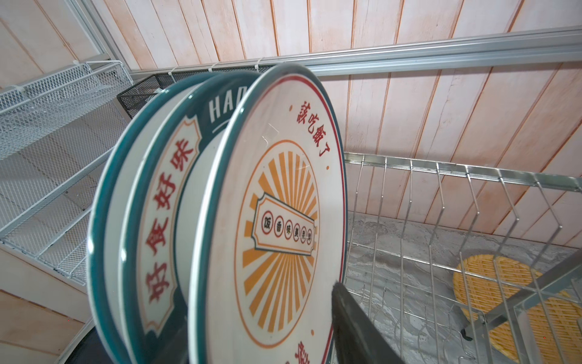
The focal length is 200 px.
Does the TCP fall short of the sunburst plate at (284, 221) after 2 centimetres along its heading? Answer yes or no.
yes
